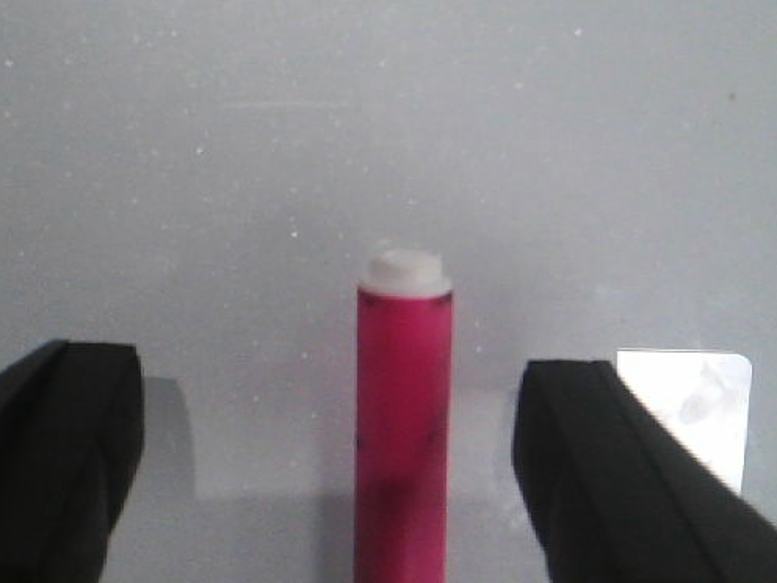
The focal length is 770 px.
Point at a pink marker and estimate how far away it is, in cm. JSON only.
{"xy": [404, 292], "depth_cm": 12.3}
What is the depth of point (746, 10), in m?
0.13
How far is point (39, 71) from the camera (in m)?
0.13
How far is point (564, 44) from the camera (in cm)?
13.2
